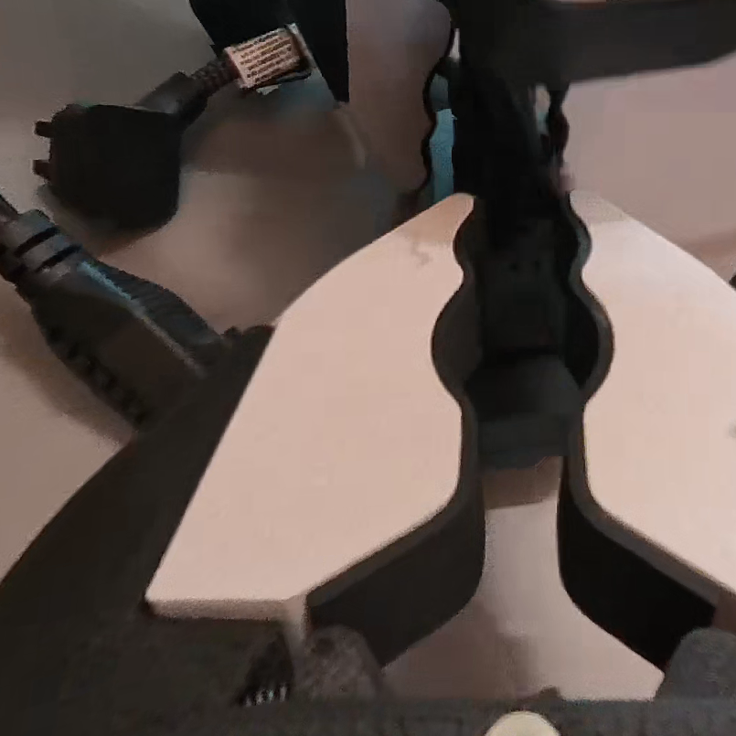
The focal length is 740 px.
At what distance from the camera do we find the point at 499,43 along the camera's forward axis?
8.1cm

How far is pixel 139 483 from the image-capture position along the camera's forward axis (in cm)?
8.3

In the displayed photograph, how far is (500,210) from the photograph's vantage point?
5.07 inches

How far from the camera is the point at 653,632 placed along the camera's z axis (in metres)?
0.072

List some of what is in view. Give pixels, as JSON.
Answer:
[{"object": "cord connector", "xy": [523, 391]}]

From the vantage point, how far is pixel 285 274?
9.51 inches

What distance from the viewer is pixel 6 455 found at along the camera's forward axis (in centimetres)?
22.8

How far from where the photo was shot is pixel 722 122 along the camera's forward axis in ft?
0.809

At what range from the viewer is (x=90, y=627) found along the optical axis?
2.84 inches
